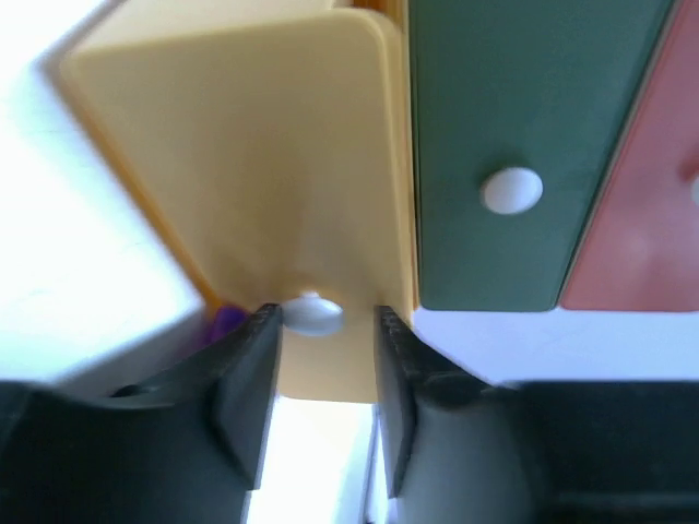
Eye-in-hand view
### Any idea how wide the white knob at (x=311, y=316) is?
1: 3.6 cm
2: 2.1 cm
2

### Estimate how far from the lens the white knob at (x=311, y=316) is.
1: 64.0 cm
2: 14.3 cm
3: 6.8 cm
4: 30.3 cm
2

